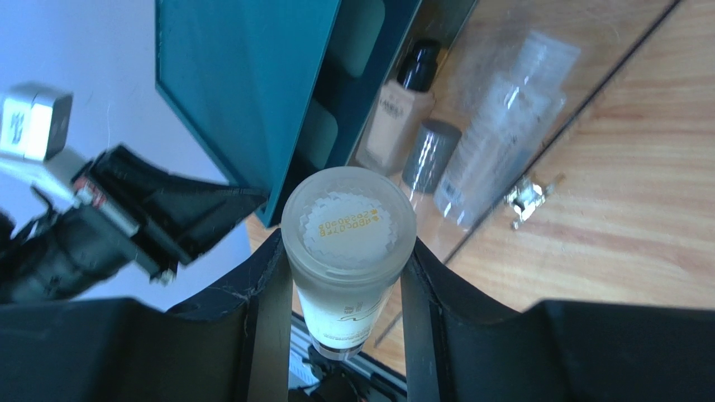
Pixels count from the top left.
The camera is 0.32 metres above the tabletop.
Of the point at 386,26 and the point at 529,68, the point at 529,68 is higher.
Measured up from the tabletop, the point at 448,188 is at 0.11 metres.
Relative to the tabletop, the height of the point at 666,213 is 0.00 metres.
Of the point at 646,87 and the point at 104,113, the point at 646,87 is lower.
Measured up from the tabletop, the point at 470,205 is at 0.12 metres.
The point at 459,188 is 0.12 metres above the tabletop.
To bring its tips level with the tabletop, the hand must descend 0.23 metres.
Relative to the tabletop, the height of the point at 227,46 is 0.15 metres.
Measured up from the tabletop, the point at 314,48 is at 0.16 metres.
